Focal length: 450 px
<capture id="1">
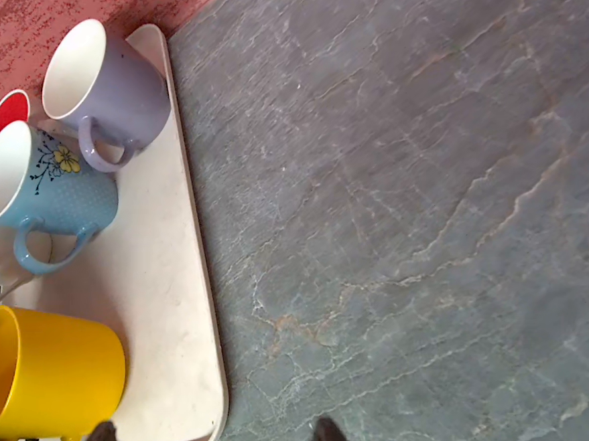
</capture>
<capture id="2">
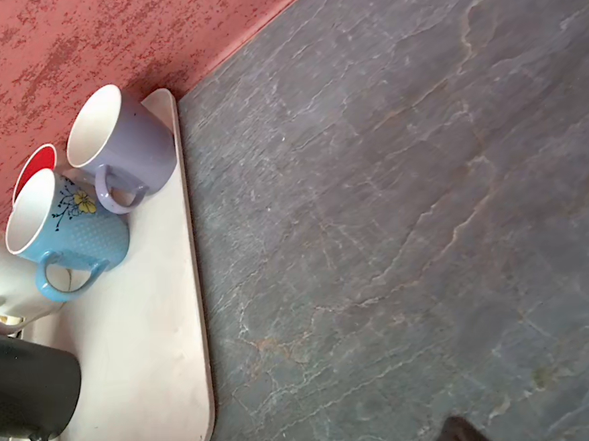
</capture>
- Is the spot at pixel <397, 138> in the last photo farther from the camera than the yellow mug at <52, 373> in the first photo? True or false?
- true
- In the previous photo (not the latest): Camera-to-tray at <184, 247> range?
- 354 mm
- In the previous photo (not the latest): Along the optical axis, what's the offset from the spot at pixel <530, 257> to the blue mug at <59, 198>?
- 87 mm
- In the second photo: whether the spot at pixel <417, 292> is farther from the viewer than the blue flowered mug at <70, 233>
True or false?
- false
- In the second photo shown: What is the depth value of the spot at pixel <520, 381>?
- 256 mm
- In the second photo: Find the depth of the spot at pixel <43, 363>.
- 397 mm
